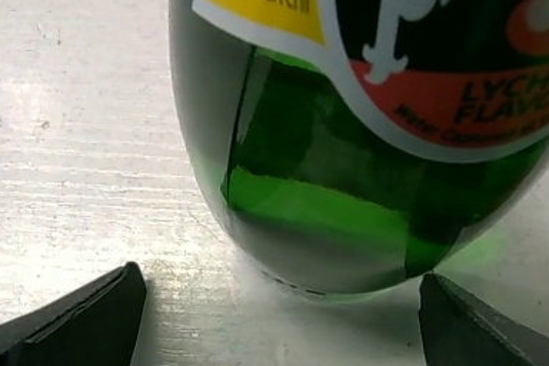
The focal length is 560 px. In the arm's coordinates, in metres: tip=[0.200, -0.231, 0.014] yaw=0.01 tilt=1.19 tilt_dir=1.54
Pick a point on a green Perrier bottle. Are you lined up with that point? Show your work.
Green Perrier bottle: at (418, 56)
Where the gripper would land, going straight down: (278, 283)
Error right in the picture: about 0.009 m
Error up in the picture: about 0.009 m
Picture right, in the arm's axes = (cos(yaw), sin(yaw)) = (cos(0.01), sin(0.01)) = (1.000, 0.010)
Picture up, in the arm's axes = (-sin(yaw), cos(yaw)) = (-0.010, 1.000)
Move = error right * picture right + error up * picture up = 0.009 * (1.000, 0.010) + 0.009 * (-0.010, 1.000) = (0.009, 0.009) m
Goal = tip + move = (0.200, -0.231) + (0.009, 0.009) = (0.209, -0.222) m
Length of the move = sqrt(0.009^2 + 0.009^2) = 0.013 m
Lined up (within 0.02 m)? 0.013 < 0.02, so yes
